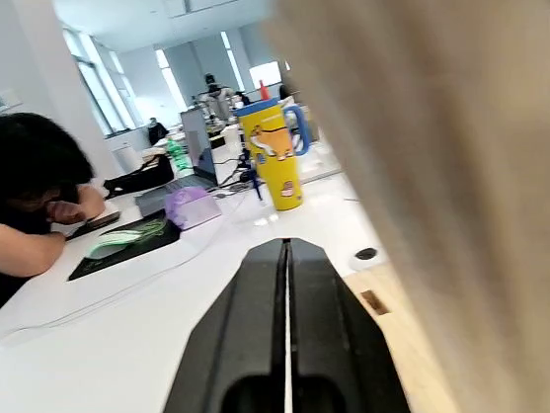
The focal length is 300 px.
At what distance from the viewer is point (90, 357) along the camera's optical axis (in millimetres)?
361

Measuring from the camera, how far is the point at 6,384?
1.168 feet

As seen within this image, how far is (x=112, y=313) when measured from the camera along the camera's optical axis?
444 mm

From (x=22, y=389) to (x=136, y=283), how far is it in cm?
20.1

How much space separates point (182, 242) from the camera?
2.060 feet

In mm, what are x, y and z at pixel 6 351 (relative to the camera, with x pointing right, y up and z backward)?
(-394, -212, -431)

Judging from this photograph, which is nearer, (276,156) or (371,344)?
(371,344)

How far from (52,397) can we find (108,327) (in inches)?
4.14

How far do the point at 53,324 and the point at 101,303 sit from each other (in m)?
0.072

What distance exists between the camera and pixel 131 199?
117.1 centimetres

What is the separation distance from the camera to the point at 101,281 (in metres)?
0.569

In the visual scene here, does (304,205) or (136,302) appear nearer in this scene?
(136,302)

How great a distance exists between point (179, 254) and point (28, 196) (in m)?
0.551

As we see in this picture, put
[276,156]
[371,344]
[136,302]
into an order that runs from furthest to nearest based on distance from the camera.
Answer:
[276,156] → [136,302] → [371,344]

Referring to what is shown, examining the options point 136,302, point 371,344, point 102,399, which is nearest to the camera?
point 371,344

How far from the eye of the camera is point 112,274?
58.0 cm

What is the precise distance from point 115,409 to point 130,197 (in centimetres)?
105.9

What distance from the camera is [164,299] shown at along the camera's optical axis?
0.433 m

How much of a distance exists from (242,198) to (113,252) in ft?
1.065

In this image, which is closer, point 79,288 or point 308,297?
point 308,297

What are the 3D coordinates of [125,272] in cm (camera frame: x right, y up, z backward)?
(-28.3, -12.6, -57.0)

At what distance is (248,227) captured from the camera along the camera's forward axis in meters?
0.589

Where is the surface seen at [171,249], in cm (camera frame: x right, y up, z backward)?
(-21.1, -8.8, -61.0)
